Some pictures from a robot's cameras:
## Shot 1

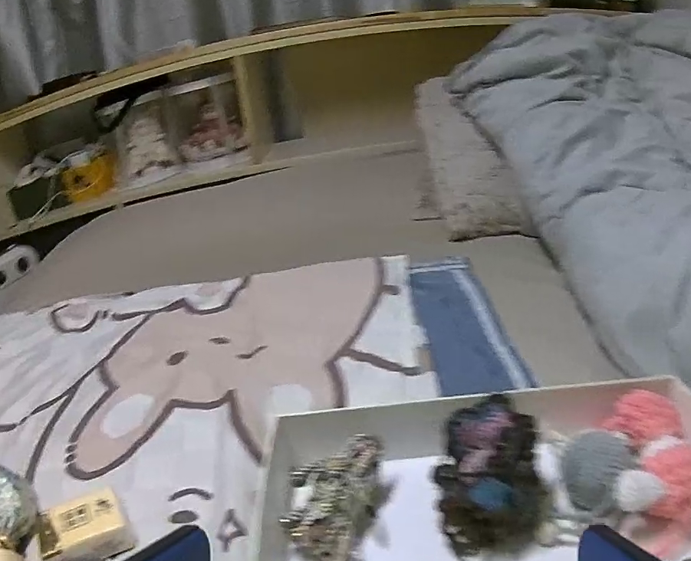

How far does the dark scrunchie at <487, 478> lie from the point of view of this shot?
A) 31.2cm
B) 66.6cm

A

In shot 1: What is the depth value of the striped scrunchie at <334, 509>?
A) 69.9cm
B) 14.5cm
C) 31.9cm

C

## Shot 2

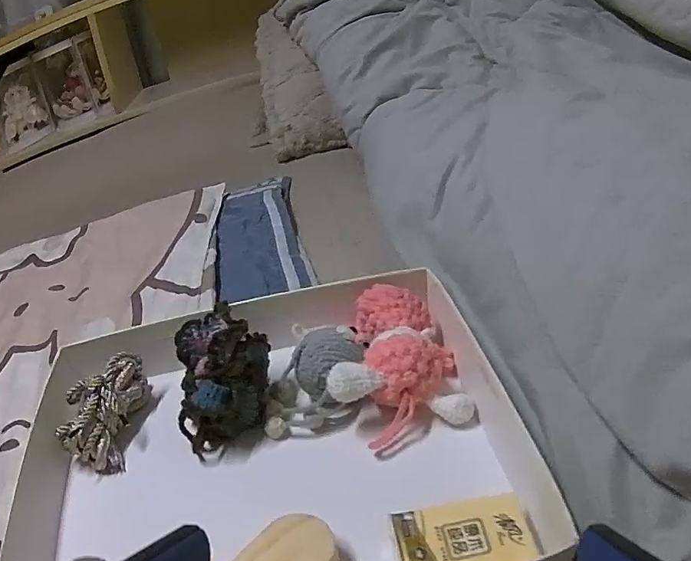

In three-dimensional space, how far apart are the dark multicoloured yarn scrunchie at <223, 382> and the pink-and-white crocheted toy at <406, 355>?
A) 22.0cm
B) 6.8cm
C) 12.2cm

C

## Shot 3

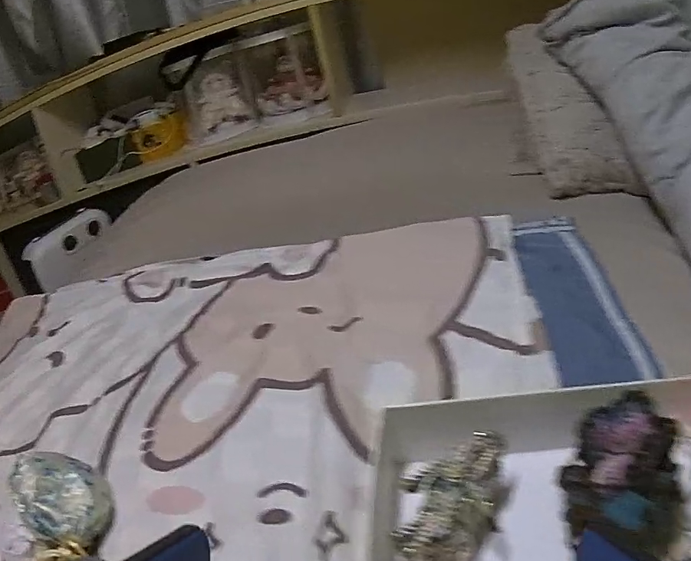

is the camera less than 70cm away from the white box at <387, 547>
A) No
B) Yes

B

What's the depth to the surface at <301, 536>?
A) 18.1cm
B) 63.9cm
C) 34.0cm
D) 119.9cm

C

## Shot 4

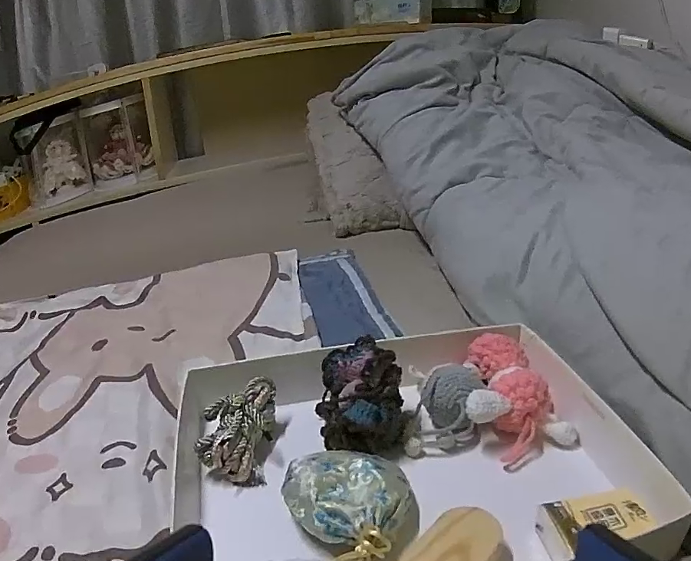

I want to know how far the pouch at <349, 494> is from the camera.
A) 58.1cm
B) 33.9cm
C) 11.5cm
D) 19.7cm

B

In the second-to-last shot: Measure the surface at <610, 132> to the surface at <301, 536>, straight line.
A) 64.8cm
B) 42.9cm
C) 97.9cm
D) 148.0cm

A

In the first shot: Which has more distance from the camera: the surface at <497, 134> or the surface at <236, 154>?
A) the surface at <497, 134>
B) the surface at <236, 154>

B

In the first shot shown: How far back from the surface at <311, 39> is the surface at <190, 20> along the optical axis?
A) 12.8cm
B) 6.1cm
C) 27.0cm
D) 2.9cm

C

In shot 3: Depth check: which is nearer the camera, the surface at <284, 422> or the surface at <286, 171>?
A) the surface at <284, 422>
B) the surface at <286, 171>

A

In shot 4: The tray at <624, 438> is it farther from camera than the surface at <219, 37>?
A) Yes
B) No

B

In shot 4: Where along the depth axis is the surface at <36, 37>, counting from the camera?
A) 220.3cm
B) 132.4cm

B

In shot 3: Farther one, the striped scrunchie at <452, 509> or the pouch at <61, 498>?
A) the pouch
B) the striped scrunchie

A

